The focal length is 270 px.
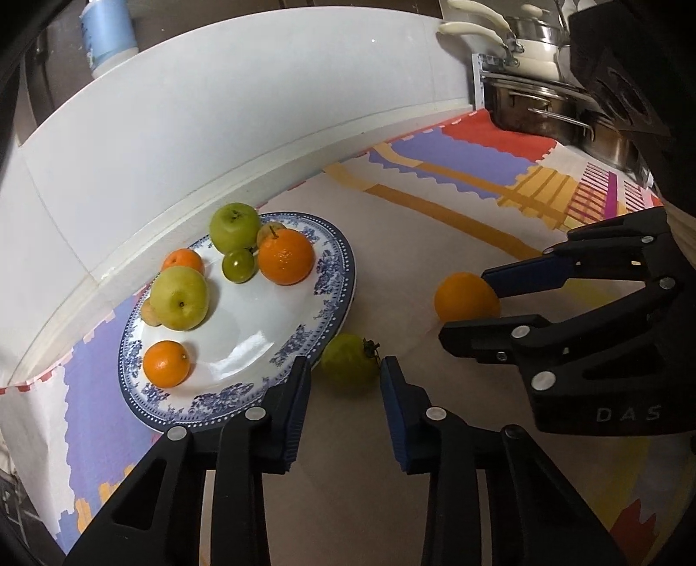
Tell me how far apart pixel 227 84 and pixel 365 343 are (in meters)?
0.29

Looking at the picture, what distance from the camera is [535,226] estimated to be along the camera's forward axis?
18.9cm

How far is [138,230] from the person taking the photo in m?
0.22

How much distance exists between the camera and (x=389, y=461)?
0.10 meters

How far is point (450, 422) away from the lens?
7.0 cm

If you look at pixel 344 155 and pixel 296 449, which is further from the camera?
pixel 344 155

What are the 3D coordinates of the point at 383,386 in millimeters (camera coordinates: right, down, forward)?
(16, 38, 107)

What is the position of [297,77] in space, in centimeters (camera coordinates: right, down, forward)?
(-5.7, -25.9, 23.7)

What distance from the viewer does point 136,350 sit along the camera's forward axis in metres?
0.17

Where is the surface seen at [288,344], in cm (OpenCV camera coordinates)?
(-3.3, 2.8, 14.9)

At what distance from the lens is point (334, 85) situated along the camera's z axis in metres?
0.27

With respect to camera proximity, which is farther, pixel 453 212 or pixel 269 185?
pixel 269 185

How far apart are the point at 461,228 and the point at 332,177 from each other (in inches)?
6.86

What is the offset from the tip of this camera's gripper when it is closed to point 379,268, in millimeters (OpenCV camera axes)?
(25, -54, 58)

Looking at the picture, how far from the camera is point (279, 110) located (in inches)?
9.90

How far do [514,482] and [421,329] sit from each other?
4.24 inches

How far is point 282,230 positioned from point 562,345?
0.580 feet

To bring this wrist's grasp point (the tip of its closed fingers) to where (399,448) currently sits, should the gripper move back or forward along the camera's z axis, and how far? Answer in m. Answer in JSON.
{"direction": "back", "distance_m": 0.058}

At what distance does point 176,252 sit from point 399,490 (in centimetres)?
23.9

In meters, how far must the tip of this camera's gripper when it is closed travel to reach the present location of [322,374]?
0.02

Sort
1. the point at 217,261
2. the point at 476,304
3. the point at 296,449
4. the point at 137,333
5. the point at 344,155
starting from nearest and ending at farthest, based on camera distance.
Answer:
the point at 296,449 → the point at 476,304 → the point at 137,333 → the point at 217,261 → the point at 344,155

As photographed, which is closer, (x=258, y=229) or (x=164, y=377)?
(x=164, y=377)

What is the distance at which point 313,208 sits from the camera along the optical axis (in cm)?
26.5

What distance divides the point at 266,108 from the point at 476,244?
264 millimetres

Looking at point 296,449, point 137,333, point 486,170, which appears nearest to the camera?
point 296,449

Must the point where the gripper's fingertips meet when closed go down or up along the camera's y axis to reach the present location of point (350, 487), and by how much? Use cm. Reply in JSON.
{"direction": "down", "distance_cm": 5.1}

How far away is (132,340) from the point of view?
0.18m
